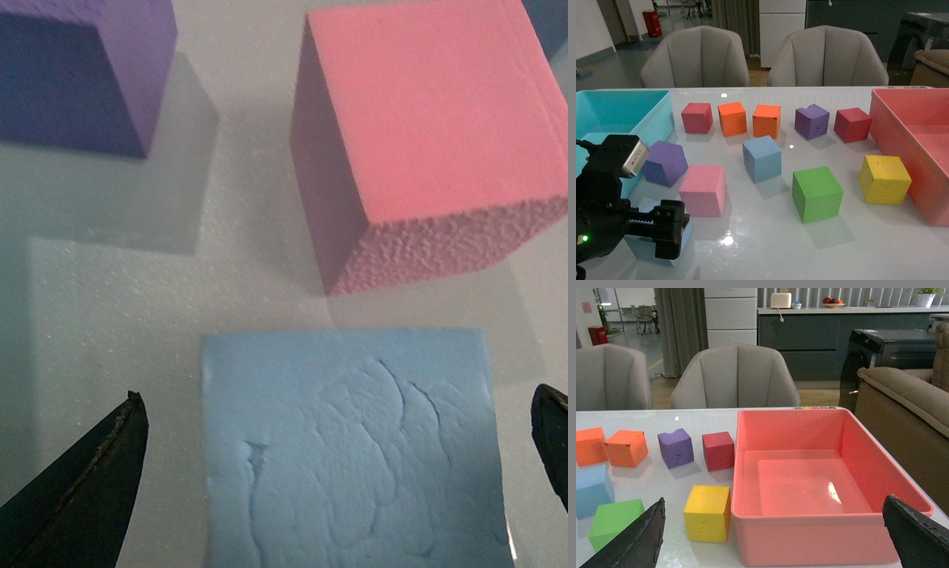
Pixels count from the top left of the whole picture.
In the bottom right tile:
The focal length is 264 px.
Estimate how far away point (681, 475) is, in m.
0.561
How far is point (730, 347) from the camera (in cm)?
104.1
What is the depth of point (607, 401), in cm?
111.4
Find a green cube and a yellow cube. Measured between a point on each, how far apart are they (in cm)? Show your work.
Green cube: pixel (615, 522), depth ≈ 35.8 cm
Yellow cube: pixel (707, 511), depth ≈ 37.2 cm
Gap across the image ≈ 12.6 cm
Depth gap = 37.2 − 35.8 = 1.4 cm
Total distance = √(gap across the image² + depth gap²) = √(12.6² + 1.4²) = 12.7 cm
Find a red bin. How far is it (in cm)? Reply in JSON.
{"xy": [814, 539], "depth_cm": 32.8}
